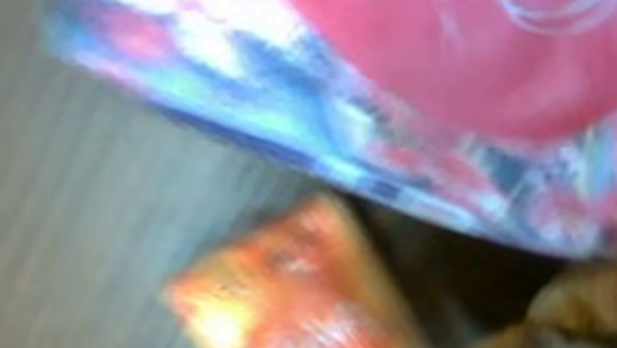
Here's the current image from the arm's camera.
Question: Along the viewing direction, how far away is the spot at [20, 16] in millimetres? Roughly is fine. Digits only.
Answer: 188

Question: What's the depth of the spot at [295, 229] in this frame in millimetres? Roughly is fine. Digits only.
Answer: 187

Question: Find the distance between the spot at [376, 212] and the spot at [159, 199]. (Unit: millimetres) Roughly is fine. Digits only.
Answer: 60

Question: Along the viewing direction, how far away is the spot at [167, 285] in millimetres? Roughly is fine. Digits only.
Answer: 193

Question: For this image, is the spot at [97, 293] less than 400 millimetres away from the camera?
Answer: yes

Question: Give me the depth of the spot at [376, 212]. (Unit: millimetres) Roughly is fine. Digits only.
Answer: 187

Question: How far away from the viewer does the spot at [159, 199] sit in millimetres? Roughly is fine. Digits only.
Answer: 191

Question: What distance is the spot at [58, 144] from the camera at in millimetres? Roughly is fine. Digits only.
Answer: 191

